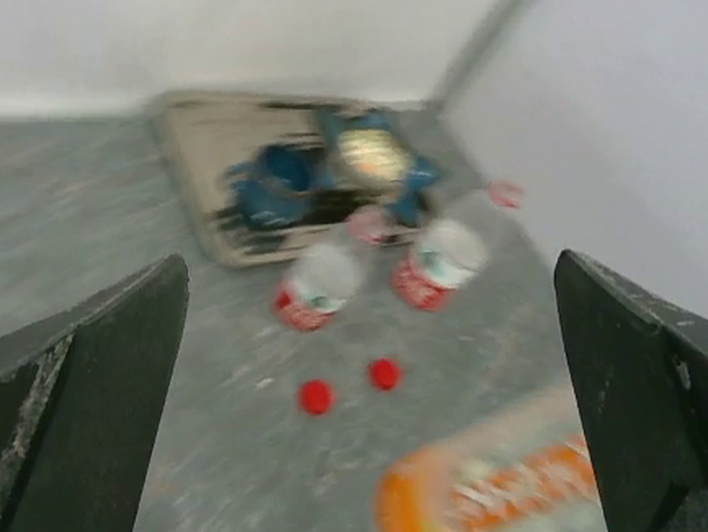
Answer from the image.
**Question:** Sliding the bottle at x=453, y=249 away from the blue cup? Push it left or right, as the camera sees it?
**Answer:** right

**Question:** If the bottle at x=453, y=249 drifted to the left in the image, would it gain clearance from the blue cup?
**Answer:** no

